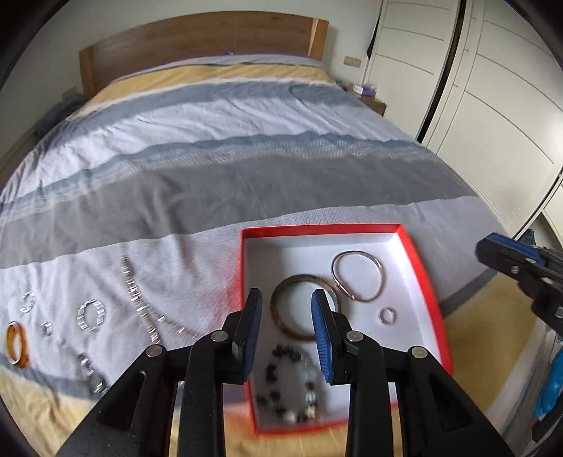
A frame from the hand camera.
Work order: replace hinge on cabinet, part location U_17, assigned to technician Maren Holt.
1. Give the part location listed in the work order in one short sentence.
The part location is U_17.
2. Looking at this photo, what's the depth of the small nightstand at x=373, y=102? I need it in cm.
The camera is 134.2 centimetres from the small nightstand at x=373, y=102.
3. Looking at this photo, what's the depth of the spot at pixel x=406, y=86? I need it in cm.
Roughly 112.3 centimetres from the viewpoint.
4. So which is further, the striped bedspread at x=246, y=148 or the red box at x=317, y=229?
The striped bedspread is further.
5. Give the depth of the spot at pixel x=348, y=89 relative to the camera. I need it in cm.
142.6 centimetres.
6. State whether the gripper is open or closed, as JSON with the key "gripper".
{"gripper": "open"}
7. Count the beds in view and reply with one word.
One
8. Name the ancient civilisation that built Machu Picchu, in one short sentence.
Machu Picchu was built by the Inca.
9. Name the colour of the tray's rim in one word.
Red
